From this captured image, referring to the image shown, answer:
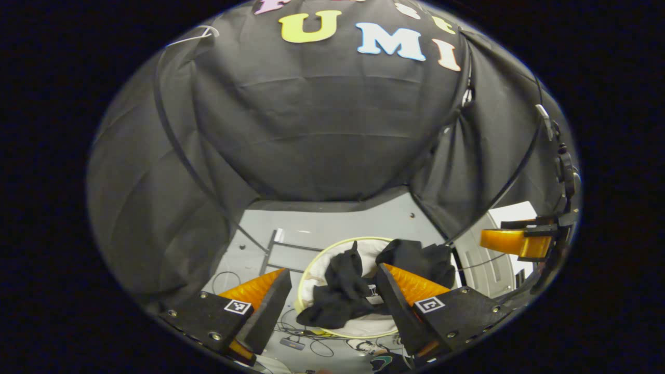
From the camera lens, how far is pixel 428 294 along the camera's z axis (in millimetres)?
72
